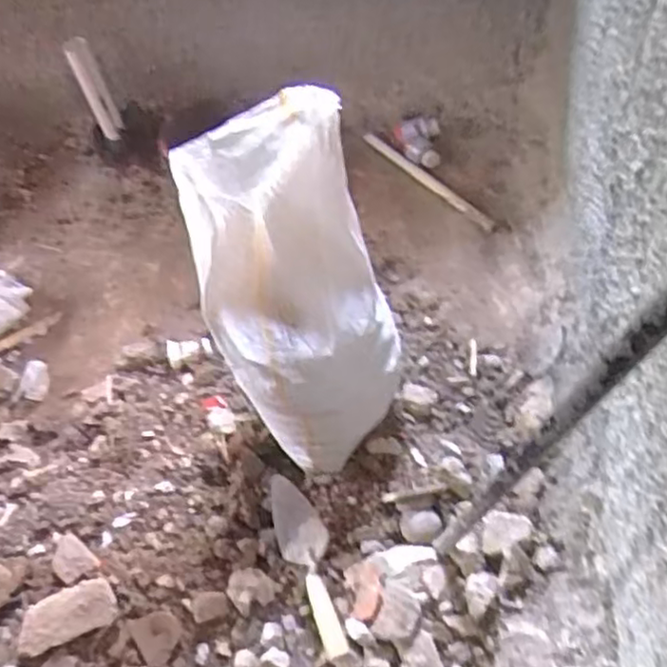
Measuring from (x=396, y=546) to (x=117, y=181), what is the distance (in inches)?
44.92

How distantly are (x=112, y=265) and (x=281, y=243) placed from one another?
72.2cm

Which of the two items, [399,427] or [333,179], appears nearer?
[333,179]

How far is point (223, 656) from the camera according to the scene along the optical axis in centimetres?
105.8

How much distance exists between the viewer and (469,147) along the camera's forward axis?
1.565 meters

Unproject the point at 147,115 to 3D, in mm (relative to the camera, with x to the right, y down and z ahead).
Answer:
(-453, -532, 1636)

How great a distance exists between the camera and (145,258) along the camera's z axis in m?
1.546

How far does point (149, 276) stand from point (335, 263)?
0.670 metres

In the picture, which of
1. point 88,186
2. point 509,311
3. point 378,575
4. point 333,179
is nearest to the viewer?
point 333,179

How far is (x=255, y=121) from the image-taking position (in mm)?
886

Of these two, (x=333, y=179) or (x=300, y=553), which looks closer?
(x=333, y=179)

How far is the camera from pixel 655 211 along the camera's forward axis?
70.8cm

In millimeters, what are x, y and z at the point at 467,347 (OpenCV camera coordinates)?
(246, 25, 1230)

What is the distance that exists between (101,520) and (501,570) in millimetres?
669

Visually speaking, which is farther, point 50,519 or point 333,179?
point 50,519

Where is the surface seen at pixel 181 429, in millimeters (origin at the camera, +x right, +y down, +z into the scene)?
(-283, 180, 1253)

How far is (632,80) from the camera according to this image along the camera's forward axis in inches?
30.24

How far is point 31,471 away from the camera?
1.232 meters

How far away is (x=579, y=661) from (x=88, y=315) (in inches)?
45.86

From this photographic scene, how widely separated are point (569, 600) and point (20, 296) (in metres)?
1.255

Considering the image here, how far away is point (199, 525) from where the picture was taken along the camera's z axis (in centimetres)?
114.6

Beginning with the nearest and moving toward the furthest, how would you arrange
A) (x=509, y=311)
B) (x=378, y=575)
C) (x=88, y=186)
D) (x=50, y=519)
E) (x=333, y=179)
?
(x=333, y=179) → (x=378, y=575) → (x=50, y=519) → (x=509, y=311) → (x=88, y=186)

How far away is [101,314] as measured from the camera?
1503 mm
